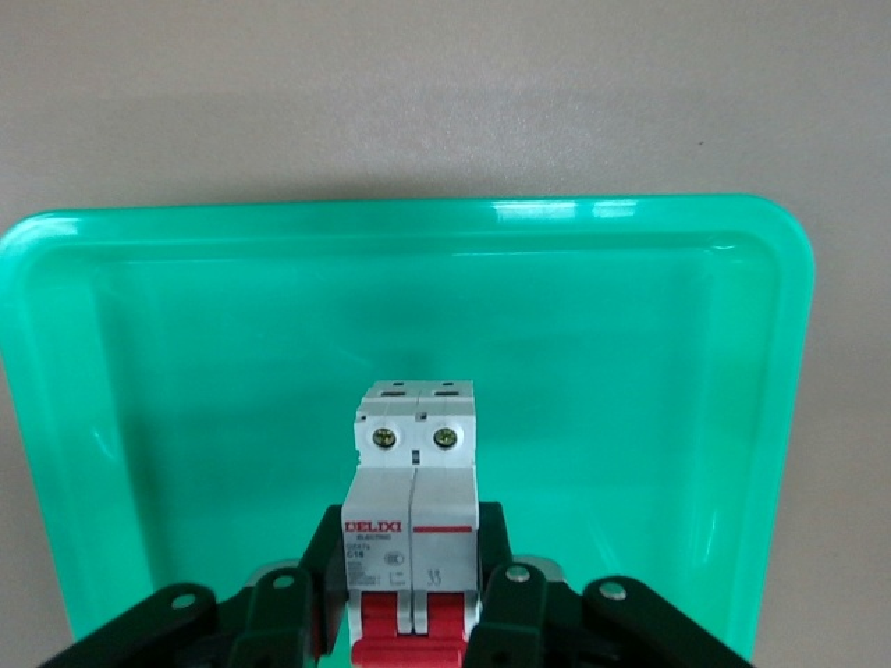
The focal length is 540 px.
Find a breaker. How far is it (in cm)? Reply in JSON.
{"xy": [409, 518], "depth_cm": 14.0}
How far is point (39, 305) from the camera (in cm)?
21.9
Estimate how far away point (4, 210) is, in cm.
22.9
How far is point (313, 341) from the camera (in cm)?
24.8
